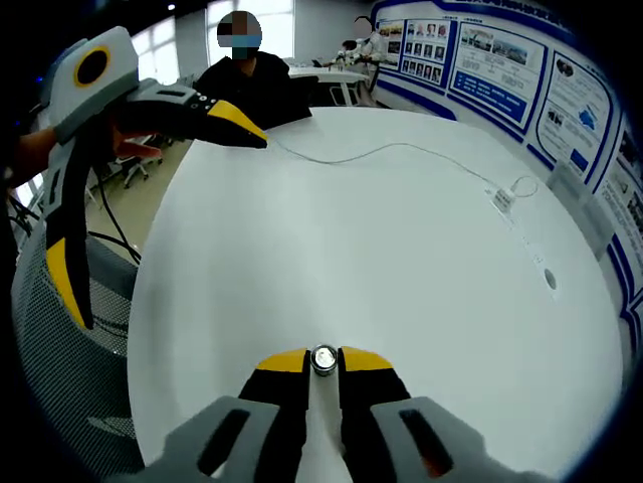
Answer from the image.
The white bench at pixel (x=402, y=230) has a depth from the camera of 241 millimetres.
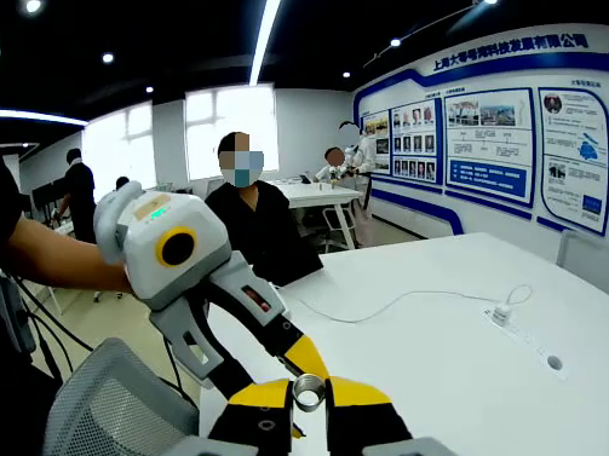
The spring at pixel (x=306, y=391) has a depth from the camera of 105 millimetres.
